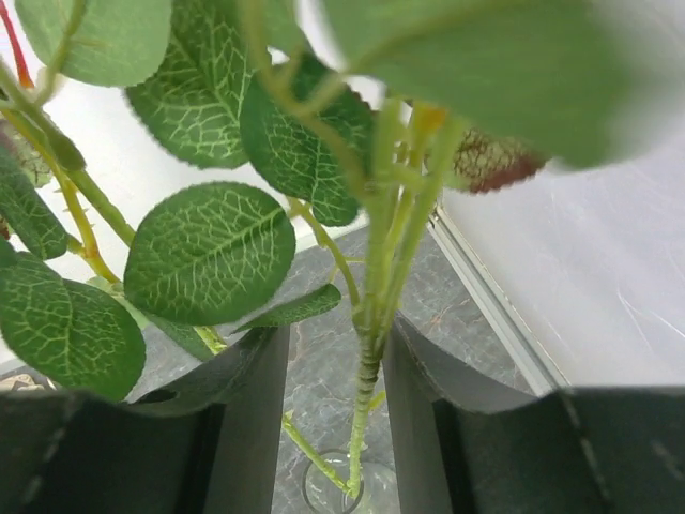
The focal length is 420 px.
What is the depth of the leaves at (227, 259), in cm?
10.1
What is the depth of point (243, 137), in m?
0.10
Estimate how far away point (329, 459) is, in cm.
42.8
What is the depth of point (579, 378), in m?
0.43
